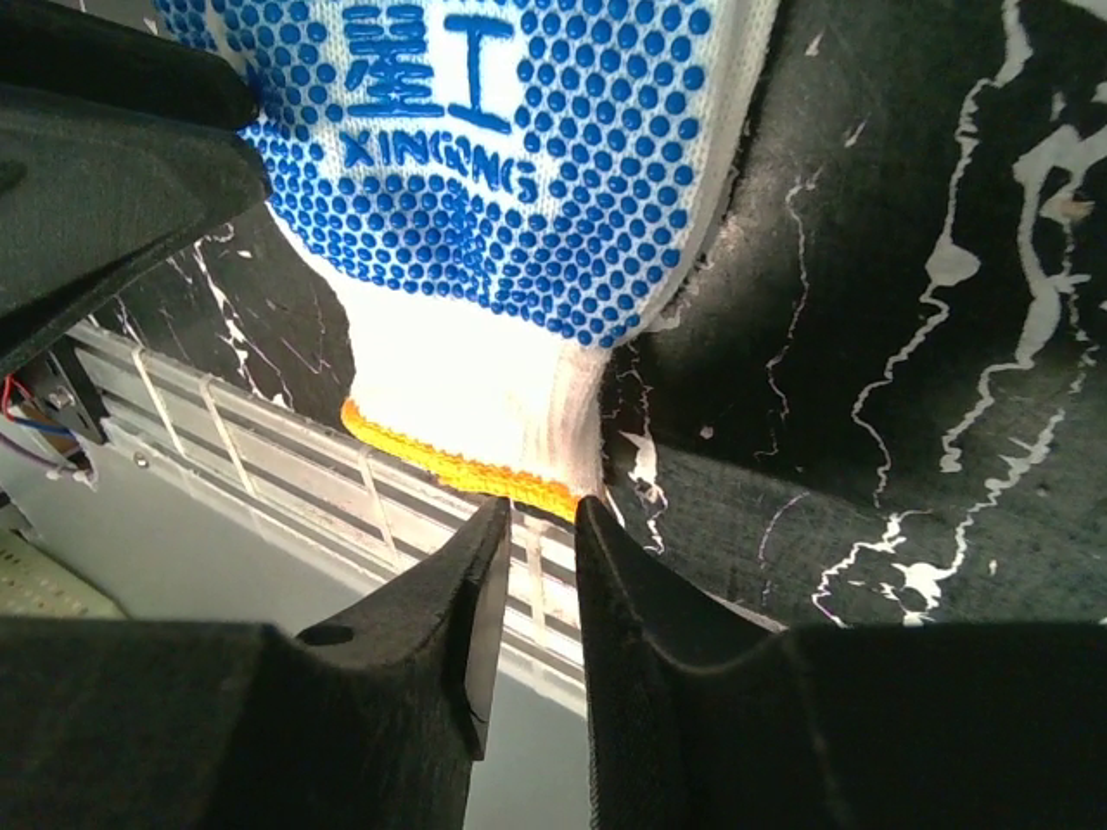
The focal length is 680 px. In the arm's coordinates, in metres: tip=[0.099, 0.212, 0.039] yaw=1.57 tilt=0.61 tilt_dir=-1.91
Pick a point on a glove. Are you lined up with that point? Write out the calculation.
Glove: pixel (497, 172)
Where the gripper would land if lowered vertically: (576, 475)
Error right in the picture ≈ -0.016 m
Error up in the picture ≈ 0.068 m
Picture right, in the arm's axes = (cos(yaw), sin(yaw)) = (cos(1.57), sin(1.57)) = (0.001, 1.000)
Picture up, in the arm's axes = (-sin(yaw), cos(yaw)) = (-1.000, 0.001)
Move = error right × picture right + error up × picture up = -0.016 × (0.001, 1.000) + 0.068 × (-1.000, 0.001) = (-0.068, -0.016) m
New position = tip + move = (0.099, 0.212) + (-0.068, -0.016) = (0.031, 0.196) m
Length of the move = √((-0.068)² + (-0.016)²) = 0.070 m
Lined up (within 0.02 m)? 0.070 ≥ 0.02, so no
